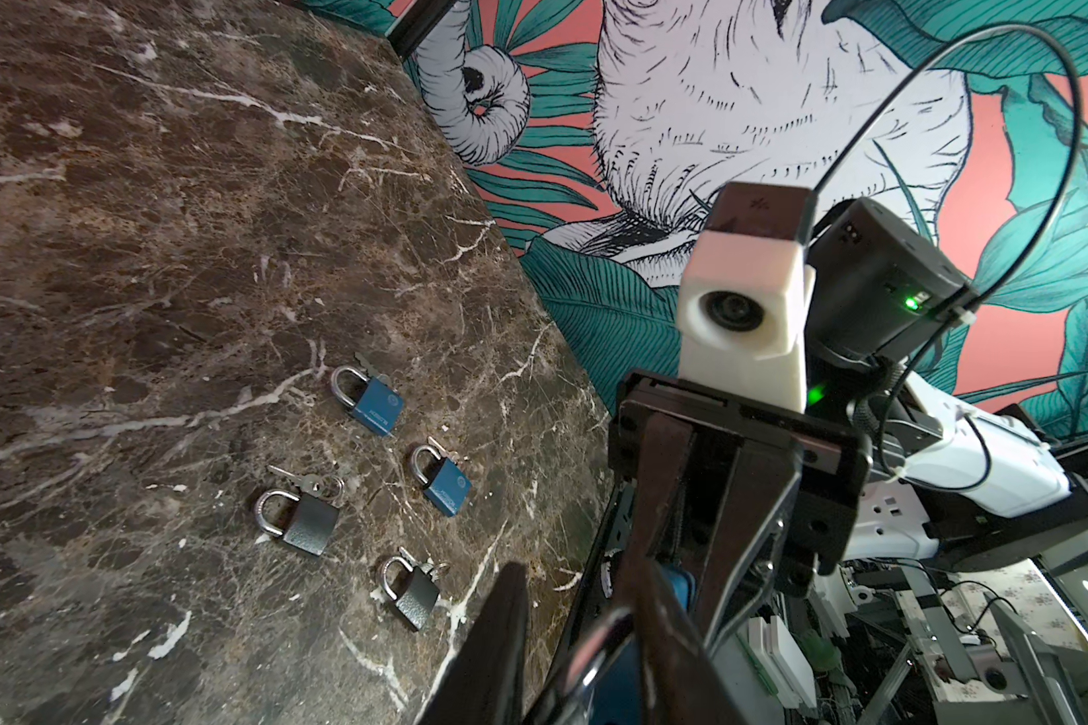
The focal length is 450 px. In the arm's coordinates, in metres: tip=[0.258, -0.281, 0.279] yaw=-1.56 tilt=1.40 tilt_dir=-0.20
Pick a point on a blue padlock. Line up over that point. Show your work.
Blue padlock: at (379, 406)
Spot straight below the gripper: below the image
Error right in the image ≈ 0.049 m
Error up in the image ≈ 0.205 m
Image right, in the arm's axes = (cos(yaw), sin(yaw)) = (cos(-1.56), sin(-1.56)) = (0.011, -1.000)
Image up, in the arm's axes = (-sin(yaw), cos(yaw)) = (1.000, 0.011)
Move = error right × image right + error up × image up = 0.049 × (0.011, -1.000) + 0.205 × (1.000, 0.011) = (0.206, -0.047) m
Target = tip + move = (0.258, -0.281) + (0.206, -0.047) = (0.464, -0.328) m
Distance to move = √(0.206² + (-0.047)²) = 0.211 m
Already lined up (within 0.02 m)? 0.211 ≥ 0.02, so no
